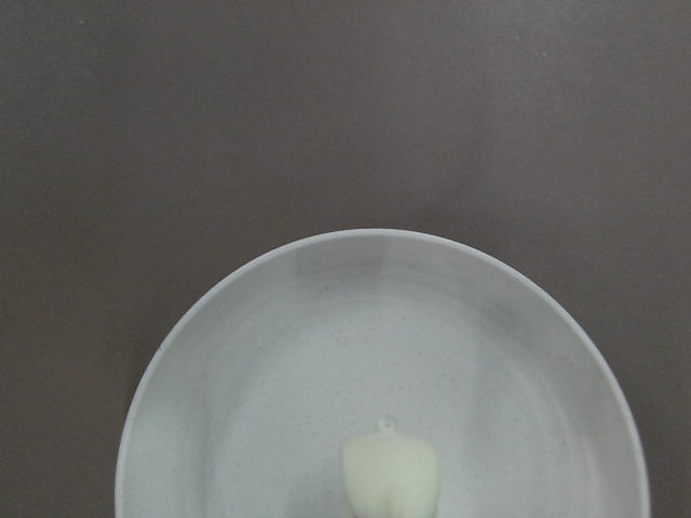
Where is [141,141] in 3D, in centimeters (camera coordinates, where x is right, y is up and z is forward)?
(-9.7, 5.5, 23.7)

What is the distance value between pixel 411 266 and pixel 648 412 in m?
0.117

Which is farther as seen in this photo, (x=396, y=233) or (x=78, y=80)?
(x=78, y=80)

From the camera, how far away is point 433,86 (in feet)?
0.755

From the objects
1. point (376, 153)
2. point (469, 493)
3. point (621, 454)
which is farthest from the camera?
point (376, 153)

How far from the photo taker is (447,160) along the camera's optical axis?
0.741 feet

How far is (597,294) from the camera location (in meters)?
0.215

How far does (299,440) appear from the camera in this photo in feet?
0.698

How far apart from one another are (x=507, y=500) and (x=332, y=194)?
14.9cm

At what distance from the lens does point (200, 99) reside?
23.7cm

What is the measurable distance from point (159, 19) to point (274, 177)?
0.324ft

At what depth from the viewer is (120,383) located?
0.739 ft

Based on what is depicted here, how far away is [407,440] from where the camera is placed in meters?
0.208

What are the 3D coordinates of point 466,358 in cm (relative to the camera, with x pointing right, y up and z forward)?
(5.1, -4.3, 21.0)

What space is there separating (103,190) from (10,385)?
99 mm

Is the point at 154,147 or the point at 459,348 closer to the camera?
the point at 459,348

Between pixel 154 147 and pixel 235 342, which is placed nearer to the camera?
pixel 235 342

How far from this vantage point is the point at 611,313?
0.214 meters

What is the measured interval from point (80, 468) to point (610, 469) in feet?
0.730

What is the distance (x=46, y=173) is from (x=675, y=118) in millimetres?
290

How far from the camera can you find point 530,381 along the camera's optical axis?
0.205 m

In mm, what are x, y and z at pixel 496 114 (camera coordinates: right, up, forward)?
(68, 65, 227)

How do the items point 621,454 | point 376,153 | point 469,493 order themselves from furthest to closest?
point 376,153 → point 469,493 → point 621,454
